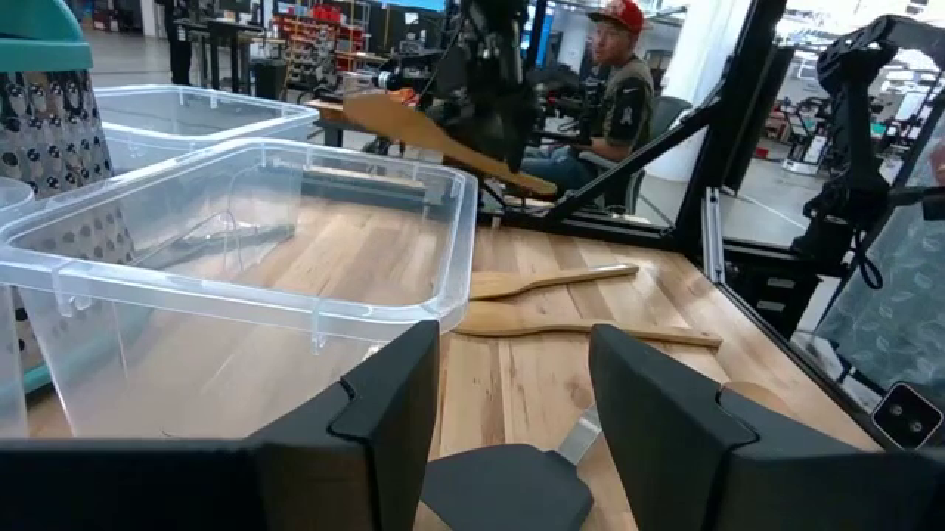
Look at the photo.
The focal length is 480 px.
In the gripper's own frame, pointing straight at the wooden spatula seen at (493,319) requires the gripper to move down.
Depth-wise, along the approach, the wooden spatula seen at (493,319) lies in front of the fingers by 35.9cm.
